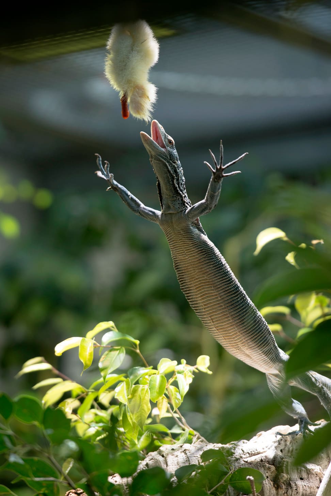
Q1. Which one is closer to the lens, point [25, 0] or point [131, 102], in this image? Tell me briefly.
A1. Point [131, 102], by the look of it.

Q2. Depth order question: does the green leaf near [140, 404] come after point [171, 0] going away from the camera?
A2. no

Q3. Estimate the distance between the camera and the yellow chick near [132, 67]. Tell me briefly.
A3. 23.0 in.

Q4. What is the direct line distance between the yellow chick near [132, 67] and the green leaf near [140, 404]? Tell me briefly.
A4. Around 11.9 in, point to point.

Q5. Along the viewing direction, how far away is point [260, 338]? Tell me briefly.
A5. The depth is 25.2 in.

